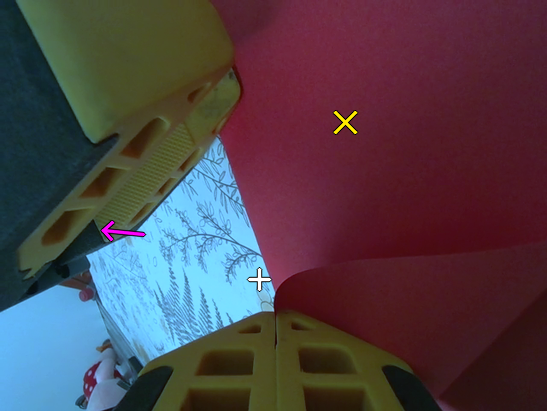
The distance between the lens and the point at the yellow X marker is 8 cm.
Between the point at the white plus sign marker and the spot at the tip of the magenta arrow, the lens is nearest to the spot at the tip of the magenta arrow.
